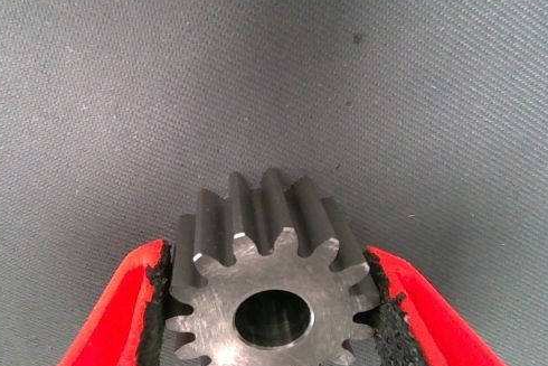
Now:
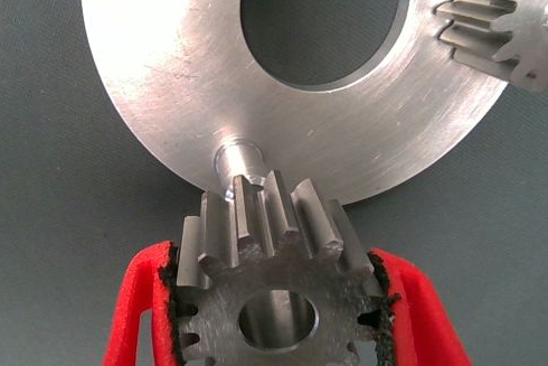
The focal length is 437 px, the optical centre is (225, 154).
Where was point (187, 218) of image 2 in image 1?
on the gripper
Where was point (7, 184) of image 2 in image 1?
hidden
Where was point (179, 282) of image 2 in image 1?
on the gripper
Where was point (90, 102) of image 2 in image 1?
[522, 228]
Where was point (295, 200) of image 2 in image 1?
on the gripper
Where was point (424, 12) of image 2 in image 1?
out of view
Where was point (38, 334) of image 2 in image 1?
out of view
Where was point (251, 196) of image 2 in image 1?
on the gripper
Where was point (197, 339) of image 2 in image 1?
on the gripper
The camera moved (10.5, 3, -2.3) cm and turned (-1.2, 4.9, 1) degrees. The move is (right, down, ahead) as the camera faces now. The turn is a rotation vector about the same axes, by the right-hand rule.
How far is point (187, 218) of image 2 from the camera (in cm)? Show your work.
Match in image 1: it moves with the camera, so can't triangulate
Estimated depth ≈ 9.4 cm
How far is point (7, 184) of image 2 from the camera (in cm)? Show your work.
Match in image 1: hidden, so can't triangulate
Estimated depth ≈ 14.2 cm
